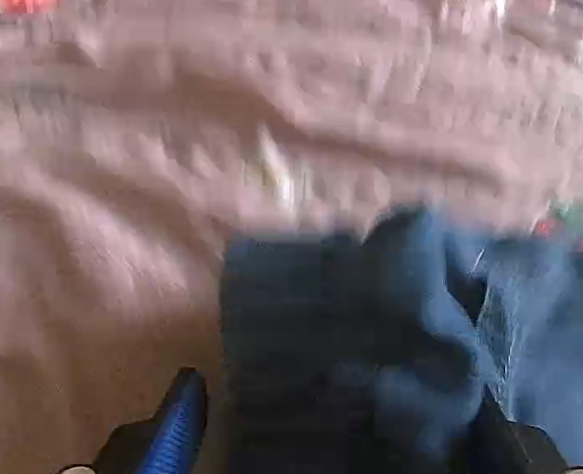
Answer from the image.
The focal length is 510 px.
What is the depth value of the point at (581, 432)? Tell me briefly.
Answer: It's 0.13 m away.
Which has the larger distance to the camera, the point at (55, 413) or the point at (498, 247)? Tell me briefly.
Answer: Farther: the point at (498, 247)
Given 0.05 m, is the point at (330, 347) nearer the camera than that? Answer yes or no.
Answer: no
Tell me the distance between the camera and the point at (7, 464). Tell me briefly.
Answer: 0.13 m.
